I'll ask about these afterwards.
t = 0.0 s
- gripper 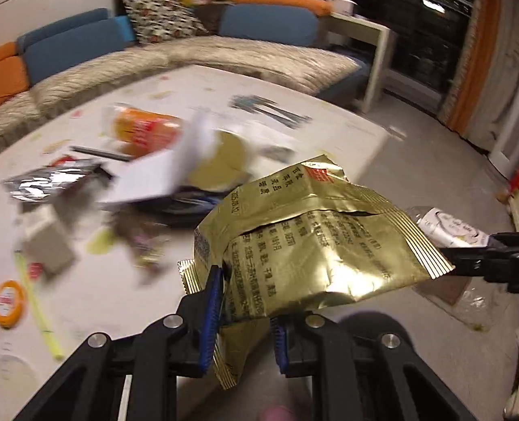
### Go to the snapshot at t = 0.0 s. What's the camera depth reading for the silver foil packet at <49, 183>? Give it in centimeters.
20.7 cm

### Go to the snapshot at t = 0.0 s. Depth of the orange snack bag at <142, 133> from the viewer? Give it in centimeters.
32.3 cm

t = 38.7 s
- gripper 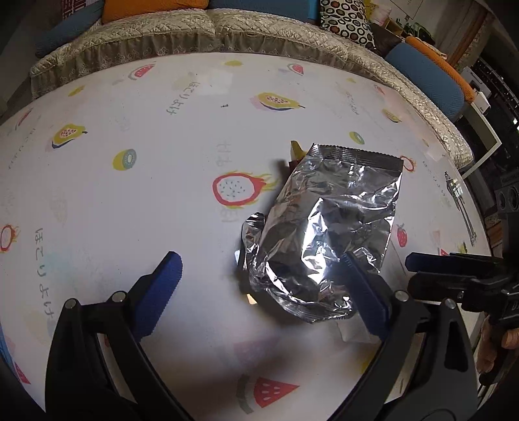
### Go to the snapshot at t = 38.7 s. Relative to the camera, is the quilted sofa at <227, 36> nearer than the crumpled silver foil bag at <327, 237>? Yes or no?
No

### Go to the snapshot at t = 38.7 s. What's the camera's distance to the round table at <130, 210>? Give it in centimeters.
13.4 cm

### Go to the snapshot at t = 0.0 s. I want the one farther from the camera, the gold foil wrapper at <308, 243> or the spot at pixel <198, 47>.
The spot at pixel <198, 47>

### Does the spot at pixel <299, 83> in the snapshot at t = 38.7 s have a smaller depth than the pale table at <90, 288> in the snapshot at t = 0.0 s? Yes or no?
No

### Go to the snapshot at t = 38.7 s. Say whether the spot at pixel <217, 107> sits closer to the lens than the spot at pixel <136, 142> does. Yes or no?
No

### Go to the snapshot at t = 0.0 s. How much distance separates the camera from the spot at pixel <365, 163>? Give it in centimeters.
40.6 cm

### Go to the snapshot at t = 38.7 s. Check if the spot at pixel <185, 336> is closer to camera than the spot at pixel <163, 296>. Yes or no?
No

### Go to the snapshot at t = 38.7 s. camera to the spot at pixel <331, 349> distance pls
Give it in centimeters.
11.8 cm

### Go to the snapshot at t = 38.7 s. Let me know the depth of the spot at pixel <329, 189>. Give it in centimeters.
12.9 cm

